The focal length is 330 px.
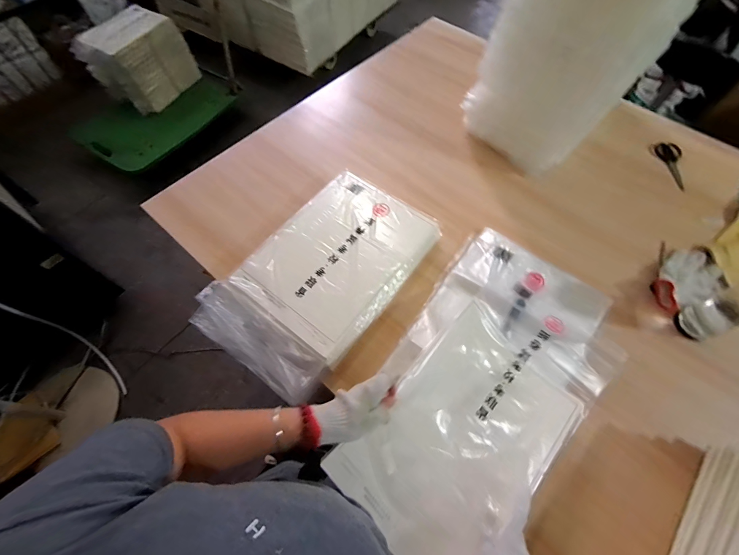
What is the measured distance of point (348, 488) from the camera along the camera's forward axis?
1.506 ft

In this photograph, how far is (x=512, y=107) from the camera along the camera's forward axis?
0.793m

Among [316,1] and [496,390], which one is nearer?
[496,390]

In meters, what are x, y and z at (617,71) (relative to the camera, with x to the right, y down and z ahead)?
(0.480, -0.398, 0.635)

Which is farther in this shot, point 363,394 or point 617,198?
point 617,198

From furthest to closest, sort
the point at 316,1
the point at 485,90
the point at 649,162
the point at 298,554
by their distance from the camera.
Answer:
the point at 316,1
the point at 649,162
the point at 485,90
the point at 298,554

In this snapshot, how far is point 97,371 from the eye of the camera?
1.444 meters

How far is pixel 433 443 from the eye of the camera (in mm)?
487

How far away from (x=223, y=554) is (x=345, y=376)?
0.400 metres

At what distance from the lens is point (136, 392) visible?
1436 millimetres

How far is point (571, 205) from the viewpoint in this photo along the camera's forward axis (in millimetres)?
925

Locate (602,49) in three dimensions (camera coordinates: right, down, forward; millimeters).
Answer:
(445, -435, 626)

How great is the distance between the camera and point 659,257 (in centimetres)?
72.5

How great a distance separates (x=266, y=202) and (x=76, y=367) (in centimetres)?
129.0

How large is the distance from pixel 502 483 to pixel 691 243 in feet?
2.435

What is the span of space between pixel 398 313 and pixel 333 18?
2.118 m

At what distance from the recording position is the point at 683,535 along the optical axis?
48.6 cm

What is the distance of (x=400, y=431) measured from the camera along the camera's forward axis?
495mm

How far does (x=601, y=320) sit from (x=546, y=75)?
53.3 cm

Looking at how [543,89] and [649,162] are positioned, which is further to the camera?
[649,162]

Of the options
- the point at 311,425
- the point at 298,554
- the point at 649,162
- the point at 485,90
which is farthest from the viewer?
the point at 649,162

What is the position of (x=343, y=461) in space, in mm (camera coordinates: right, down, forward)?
(-37, 257, 461)

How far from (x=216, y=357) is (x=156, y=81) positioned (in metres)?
1.754
